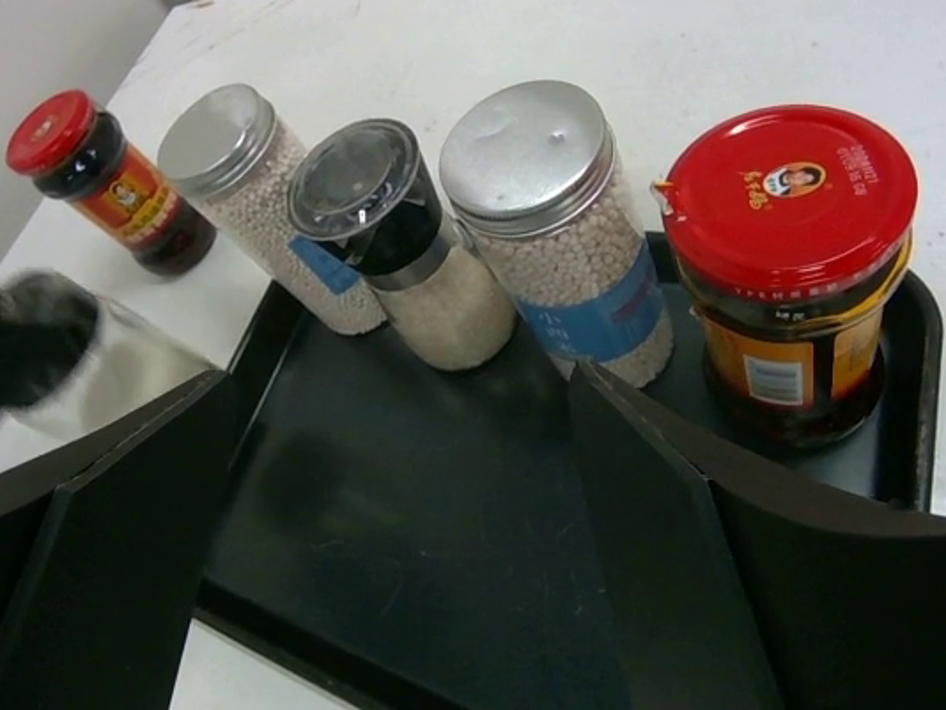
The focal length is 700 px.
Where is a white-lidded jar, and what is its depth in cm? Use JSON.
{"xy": [534, 183], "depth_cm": 21.8}
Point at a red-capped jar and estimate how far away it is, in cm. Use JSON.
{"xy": [69, 144], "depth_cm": 42.2}
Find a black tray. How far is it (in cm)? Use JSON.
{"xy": [404, 551], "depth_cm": 33.1}
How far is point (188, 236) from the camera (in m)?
0.502
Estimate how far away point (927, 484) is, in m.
0.238
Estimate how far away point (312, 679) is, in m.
0.296
